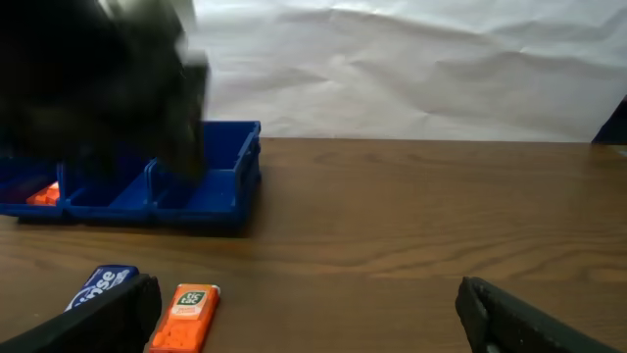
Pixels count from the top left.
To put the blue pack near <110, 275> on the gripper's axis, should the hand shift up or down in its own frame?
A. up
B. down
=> B
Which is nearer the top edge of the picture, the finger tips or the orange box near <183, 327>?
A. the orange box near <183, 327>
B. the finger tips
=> B
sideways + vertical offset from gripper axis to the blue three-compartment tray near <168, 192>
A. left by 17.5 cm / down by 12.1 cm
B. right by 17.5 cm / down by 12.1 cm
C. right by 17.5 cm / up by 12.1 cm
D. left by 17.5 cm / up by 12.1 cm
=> A
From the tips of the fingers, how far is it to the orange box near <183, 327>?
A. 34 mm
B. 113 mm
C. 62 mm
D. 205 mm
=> D
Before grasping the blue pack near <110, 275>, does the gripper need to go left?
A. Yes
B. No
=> A
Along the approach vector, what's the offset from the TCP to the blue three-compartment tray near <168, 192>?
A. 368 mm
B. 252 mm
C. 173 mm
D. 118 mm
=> B
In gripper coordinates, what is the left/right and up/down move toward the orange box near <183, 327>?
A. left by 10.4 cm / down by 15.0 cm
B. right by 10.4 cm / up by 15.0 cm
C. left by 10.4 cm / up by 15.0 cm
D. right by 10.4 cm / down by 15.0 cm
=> A
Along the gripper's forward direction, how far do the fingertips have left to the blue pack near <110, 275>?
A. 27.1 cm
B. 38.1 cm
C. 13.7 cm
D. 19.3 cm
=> C
